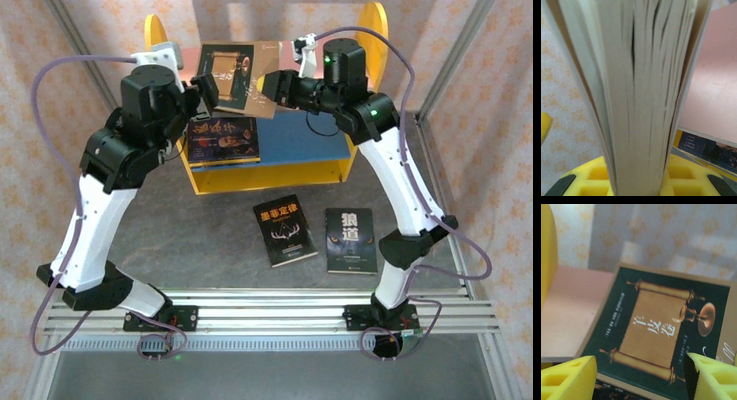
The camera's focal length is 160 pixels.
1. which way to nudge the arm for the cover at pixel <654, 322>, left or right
right
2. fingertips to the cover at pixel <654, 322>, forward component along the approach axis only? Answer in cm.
approximately 9.3 cm
